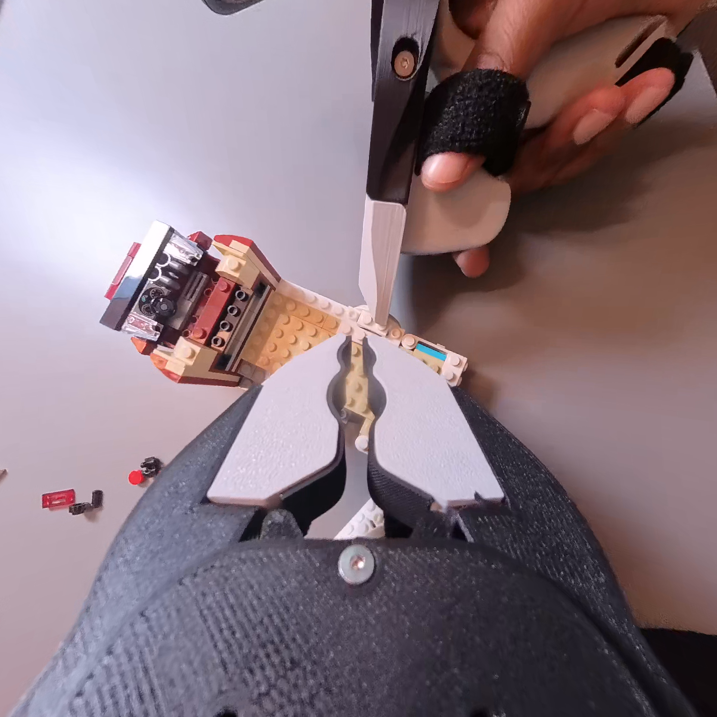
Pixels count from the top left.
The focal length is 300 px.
- Of the surface at <176, 76> and the surface at <91, 582>, which is a longer way from the camera?
- the surface at <176, 76>
- Determine the distance from the surface at <646, 320> to the surface at <434, 437>. Answer in m.
- ~0.169 m
- Not the pixel distance, the real one: how far is the surface at <264, 259> from the surface at <91, 582>, in m?
- ~0.202 m
